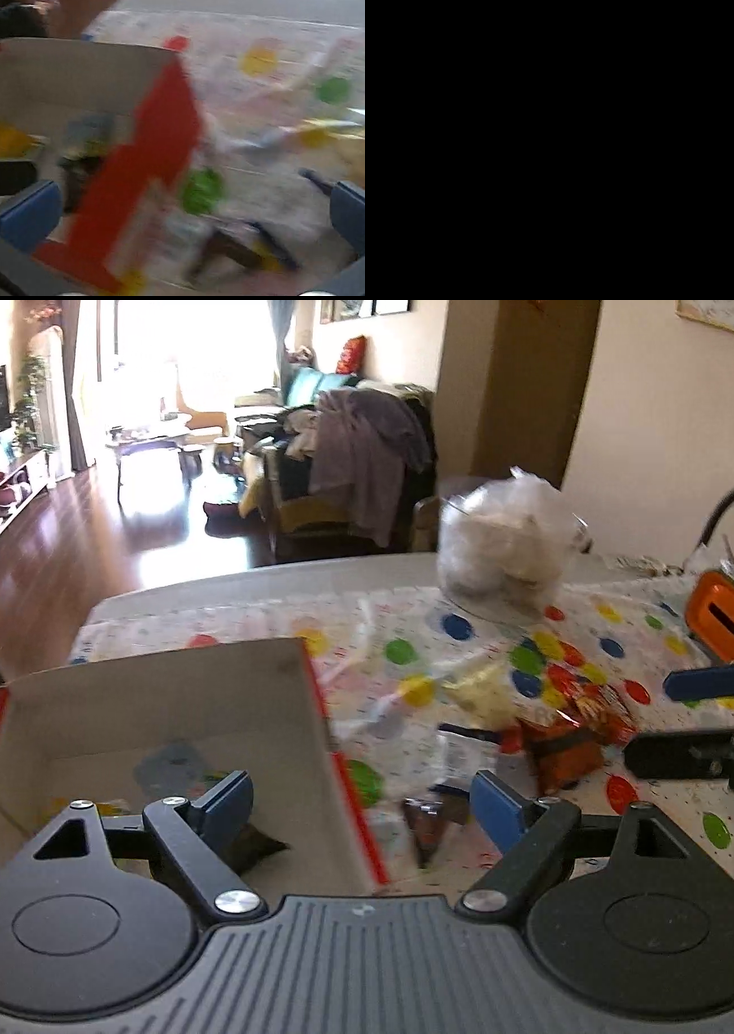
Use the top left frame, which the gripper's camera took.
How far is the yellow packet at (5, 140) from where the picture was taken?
Approx. 18.5 inches
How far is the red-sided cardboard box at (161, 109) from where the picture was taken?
Approx. 14.6 inches
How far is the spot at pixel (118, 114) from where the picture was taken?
Approx. 20.0 inches
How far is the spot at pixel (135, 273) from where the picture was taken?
Approx. 14.5 inches
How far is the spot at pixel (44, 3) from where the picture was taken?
Approx. 90.8 inches
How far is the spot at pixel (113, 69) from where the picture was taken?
Approx. 17.7 inches
